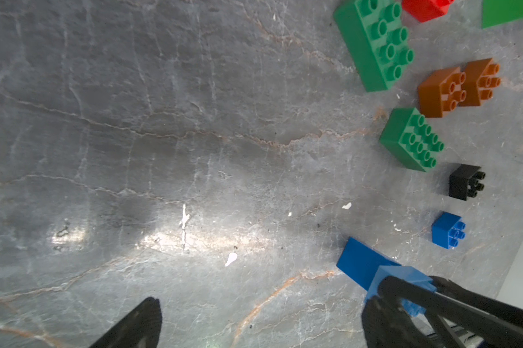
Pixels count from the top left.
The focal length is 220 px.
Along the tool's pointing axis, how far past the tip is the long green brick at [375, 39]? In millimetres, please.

107 millimetres forward.

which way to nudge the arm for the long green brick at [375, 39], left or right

Right.

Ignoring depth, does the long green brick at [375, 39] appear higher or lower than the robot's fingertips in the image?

Higher.

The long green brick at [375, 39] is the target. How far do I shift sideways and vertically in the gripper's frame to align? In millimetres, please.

77 millimetres right, 104 millimetres up.

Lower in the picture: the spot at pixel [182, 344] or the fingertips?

The spot at pixel [182, 344].

